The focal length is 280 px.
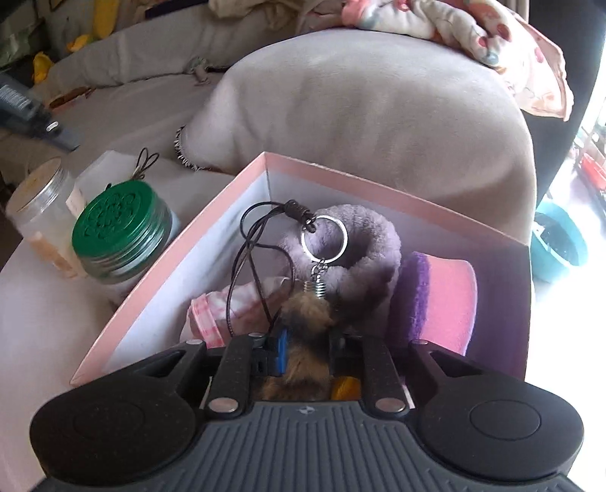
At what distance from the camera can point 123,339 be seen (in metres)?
0.12

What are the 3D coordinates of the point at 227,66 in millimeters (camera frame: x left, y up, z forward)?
(252, 599, 726)

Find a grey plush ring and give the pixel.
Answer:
(374, 242)

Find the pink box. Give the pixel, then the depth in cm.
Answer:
(170, 257), 14.0 cm

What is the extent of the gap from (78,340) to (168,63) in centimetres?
106.4

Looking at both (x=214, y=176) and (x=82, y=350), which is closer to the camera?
(x=82, y=350)

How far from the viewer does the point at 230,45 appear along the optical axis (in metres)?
0.69

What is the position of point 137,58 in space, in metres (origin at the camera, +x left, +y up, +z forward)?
(0.711, 0.827, 0.805)

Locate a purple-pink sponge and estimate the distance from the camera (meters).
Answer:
[442, 291], 0.111 meters

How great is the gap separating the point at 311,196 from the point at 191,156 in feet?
0.47

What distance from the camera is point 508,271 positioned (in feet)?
0.49

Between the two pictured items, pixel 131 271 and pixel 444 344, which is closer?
pixel 444 344

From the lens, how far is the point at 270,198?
210mm

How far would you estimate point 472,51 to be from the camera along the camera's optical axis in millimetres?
206

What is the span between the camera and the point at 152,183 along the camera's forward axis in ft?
0.91

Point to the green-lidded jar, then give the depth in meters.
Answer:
(122, 235), 0.130 meters

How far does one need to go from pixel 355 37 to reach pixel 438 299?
0.805 ft

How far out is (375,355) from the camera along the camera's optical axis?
8.0 centimetres

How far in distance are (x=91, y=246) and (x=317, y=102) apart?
18.1 centimetres

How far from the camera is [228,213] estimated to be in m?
0.18

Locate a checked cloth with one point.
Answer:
[207,320]

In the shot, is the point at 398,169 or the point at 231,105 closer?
the point at 398,169
